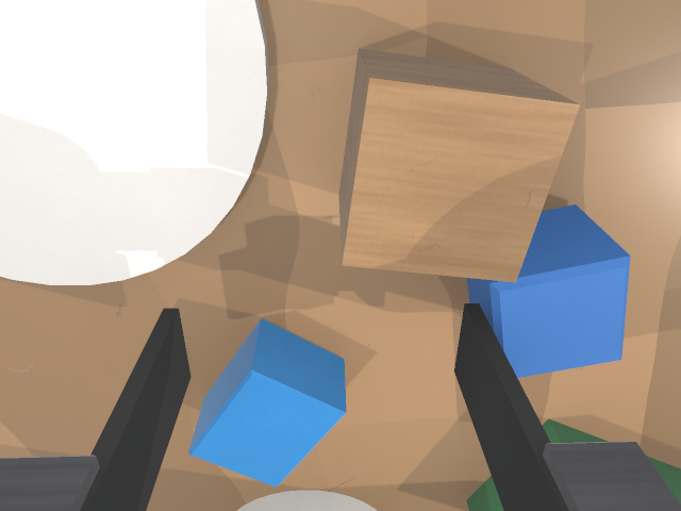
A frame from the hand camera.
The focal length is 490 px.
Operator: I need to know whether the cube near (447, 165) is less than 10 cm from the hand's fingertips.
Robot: yep
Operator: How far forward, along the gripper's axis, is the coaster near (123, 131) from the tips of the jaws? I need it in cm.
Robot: Approx. 1.3 cm.
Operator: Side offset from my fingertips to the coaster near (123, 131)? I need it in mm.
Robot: Estimate: 39 mm to the left.
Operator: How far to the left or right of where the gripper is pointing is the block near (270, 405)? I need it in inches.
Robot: It's 0.5 in to the left.
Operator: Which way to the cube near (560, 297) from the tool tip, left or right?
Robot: Easy: right.
